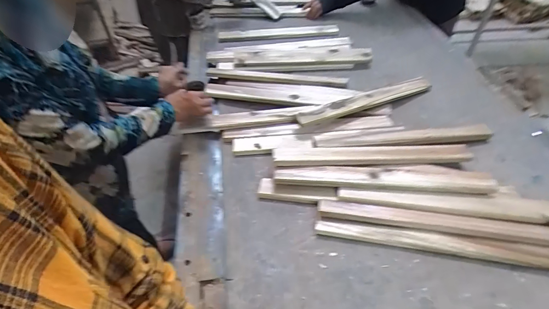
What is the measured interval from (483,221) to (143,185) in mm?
1521

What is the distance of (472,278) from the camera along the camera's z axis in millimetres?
581

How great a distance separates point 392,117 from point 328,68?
28.4cm

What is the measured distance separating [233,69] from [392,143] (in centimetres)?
54.7

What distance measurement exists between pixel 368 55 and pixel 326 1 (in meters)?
0.370

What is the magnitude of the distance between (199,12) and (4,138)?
3.820ft

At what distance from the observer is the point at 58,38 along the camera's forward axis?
0.622 metres

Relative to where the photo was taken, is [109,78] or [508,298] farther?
[109,78]

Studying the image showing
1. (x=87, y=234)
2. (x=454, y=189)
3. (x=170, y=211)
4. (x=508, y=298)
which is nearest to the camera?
(x=87, y=234)

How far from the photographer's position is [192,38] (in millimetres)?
1303

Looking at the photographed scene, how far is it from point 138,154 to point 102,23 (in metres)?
1.210

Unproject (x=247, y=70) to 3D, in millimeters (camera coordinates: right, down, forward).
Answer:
(-86, -266, 1026)

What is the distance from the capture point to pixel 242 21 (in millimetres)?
1334

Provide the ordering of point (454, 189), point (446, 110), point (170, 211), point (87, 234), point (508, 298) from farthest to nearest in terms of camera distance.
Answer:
point (170, 211) > point (446, 110) > point (454, 189) > point (508, 298) > point (87, 234)

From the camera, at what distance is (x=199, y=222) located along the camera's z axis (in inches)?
27.00

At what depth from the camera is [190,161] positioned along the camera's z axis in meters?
0.788

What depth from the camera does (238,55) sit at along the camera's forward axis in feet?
3.469

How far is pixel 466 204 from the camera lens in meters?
0.656

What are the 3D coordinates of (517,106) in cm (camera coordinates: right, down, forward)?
(68.8, -13.7, 91.9)

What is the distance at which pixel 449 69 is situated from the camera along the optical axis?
3.319 feet

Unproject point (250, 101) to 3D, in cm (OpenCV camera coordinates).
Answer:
(-7.0, -15.5, 95.1)

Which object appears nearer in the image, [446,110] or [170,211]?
[446,110]

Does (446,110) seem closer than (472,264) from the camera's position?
No
